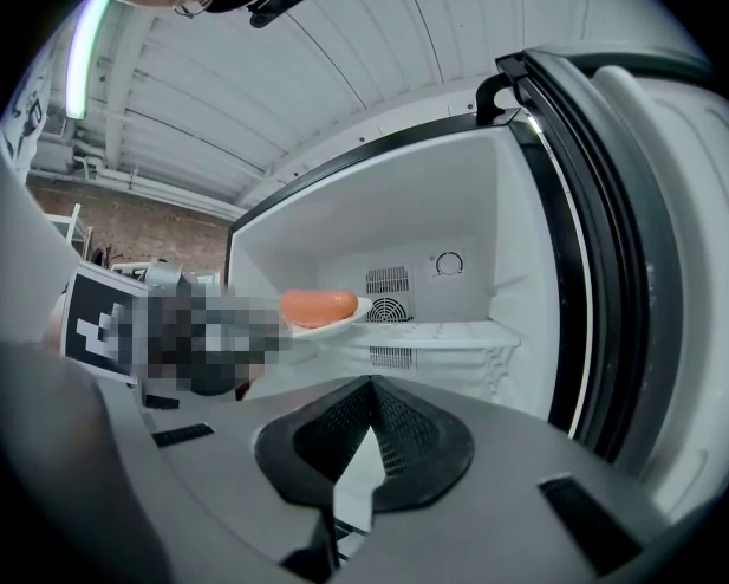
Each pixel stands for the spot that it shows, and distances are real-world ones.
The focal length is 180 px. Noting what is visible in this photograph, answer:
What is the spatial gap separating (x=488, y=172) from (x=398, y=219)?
123 mm

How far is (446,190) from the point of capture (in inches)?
6.12

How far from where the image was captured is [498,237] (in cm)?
14.1

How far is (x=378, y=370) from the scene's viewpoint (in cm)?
34.6

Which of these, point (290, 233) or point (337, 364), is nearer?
point (290, 233)

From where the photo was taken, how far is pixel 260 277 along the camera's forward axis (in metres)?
0.291

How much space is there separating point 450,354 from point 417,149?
295 millimetres

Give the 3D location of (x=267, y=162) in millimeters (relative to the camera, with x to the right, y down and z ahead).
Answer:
(-1192, -1566, 1741)

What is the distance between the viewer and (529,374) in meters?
0.087

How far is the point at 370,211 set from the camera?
0.665ft

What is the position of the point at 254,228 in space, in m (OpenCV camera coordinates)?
(-0.164, -0.093, 0.235)

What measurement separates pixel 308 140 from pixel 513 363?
7.412 ft

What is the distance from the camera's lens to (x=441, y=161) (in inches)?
4.73

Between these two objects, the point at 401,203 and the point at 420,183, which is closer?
the point at 420,183

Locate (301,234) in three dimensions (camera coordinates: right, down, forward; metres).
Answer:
(-0.096, -0.087, 0.258)

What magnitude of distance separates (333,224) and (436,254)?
181 millimetres

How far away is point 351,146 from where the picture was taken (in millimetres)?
1630

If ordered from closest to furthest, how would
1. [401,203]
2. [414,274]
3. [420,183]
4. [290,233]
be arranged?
[420,183] → [401,203] → [290,233] → [414,274]

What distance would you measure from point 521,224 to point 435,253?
0.681 feet

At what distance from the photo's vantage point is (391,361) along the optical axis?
1.093 ft

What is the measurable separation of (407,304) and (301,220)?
0.222 metres

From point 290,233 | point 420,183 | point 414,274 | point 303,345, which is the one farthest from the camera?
point 303,345

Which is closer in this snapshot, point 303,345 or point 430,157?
point 430,157
